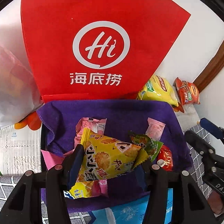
i need the depth for the pink packet at column 92, row 125
A) 0.392 metres
B) 0.123 metres
C) 0.181 metres
D) 0.266 metres
C
Of the purple cloth-lined basket at column 117, row 110 and the yellow snack packet at column 108, row 158, which has the smaller depth?
A) the purple cloth-lined basket
B) the yellow snack packet
B
what is distance of the point at column 76, row 156 to the camera
A) 0.082 metres
B) 0.119 metres
A
Looking at this photo, what's the depth of the point at column 115, row 39?
A) 0.036 metres
B) 0.067 metres
C) 0.126 metres
C
